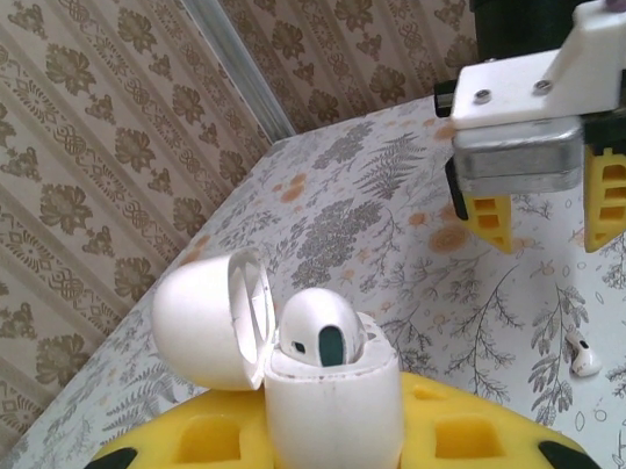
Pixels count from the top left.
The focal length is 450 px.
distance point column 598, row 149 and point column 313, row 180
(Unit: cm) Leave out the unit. 49.8
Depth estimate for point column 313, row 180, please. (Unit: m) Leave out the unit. 0.674
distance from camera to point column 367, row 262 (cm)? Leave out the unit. 45.5
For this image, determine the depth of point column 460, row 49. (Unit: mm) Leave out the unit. 680
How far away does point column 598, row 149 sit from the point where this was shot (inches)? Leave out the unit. 7.6
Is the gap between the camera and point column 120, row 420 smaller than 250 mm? No
